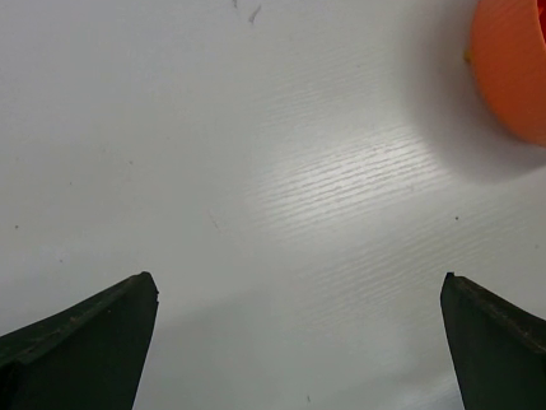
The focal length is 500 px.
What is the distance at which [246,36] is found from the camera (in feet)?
1.115

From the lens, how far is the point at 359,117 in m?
0.346

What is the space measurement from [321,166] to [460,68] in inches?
5.08

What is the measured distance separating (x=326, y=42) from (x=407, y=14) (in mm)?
66

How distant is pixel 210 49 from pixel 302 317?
188mm

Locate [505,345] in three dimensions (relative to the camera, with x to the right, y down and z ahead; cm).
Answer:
(4.7, 2.8, 9.5)

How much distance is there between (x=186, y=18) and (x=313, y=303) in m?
0.206

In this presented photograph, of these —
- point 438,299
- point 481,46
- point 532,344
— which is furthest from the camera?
point 438,299

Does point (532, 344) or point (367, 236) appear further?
point (367, 236)

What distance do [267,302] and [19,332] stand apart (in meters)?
0.234

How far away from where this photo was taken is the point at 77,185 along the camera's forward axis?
320 mm

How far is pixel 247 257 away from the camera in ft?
1.083

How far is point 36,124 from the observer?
0.320 m

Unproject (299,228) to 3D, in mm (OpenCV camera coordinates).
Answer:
(18, 16, 336)

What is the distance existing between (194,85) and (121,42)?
5.2 centimetres

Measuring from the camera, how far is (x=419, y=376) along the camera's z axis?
0.339 metres

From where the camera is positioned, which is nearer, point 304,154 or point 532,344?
point 532,344

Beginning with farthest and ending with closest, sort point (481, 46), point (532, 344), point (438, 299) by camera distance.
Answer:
point (438, 299) → point (481, 46) → point (532, 344)

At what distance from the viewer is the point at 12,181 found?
316 millimetres

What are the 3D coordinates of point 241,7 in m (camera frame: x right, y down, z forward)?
(-0.021, -0.132, 0.341)

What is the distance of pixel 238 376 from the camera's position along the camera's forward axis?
324 mm

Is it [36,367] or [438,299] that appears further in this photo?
[438,299]

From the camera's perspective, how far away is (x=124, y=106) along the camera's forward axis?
32.7 centimetres
